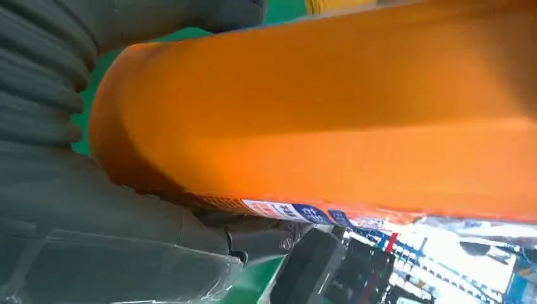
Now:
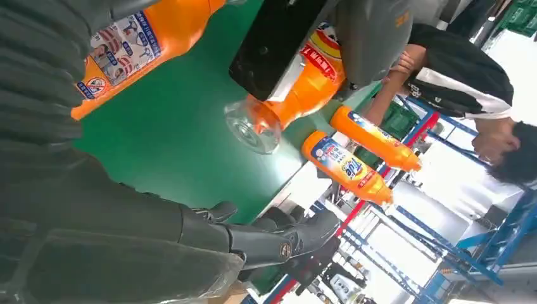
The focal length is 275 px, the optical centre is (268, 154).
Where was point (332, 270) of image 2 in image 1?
[393, 294]
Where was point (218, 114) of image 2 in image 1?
hidden
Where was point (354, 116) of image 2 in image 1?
hidden
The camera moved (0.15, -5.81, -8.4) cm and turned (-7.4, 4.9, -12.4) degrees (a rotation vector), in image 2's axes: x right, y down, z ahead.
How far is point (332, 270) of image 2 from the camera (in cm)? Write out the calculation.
Same point in image 1: (393, 294)
Lens distortion: small
Corrected for the turn = (393, 294) rotated by (7.4, -4.9, 12.4) degrees = (333, 267)
Disparity in y = 267 - 270 = -3 px, too small to triangulate
Depth by eye ≈ 352.0 cm
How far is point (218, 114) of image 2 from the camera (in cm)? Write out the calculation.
Same point in image 1: hidden, so can't triangulate
Depth by eye ≈ 42.7 cm
